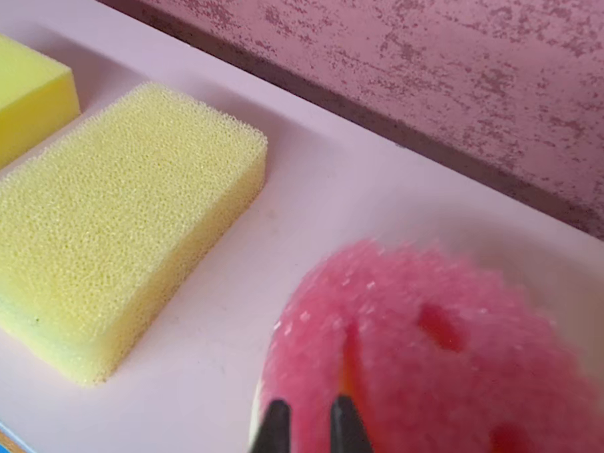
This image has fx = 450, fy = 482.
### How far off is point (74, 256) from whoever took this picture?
151 millimetres

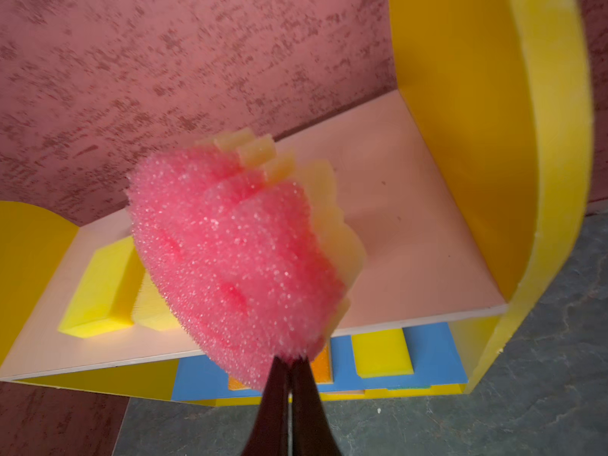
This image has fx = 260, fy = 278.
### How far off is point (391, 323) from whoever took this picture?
151 millimetres

